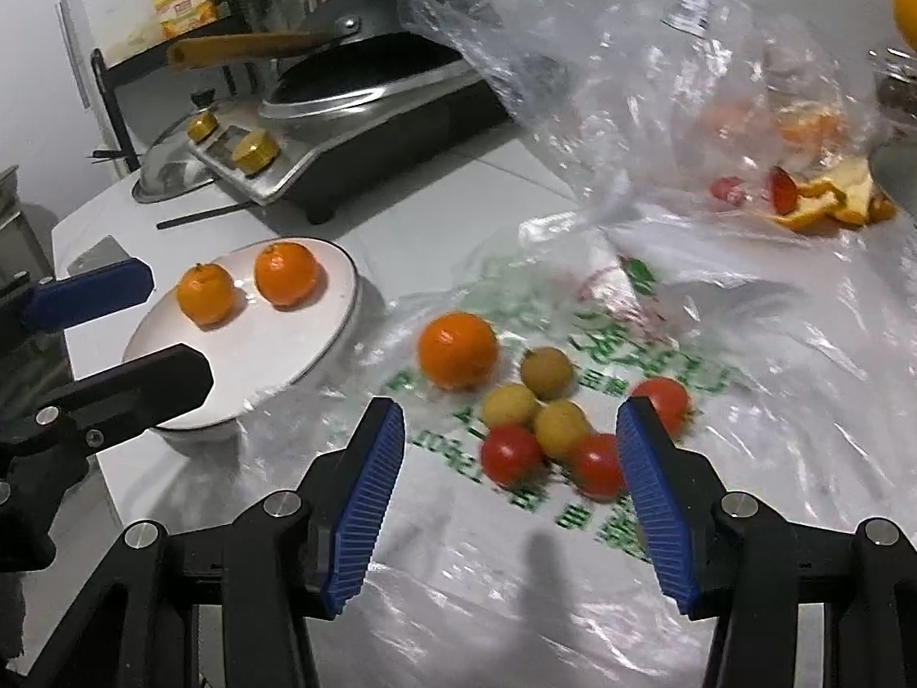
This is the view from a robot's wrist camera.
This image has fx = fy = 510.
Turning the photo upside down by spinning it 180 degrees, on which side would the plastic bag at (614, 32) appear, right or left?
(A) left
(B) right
A
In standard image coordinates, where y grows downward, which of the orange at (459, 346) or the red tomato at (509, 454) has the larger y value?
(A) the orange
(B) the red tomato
B
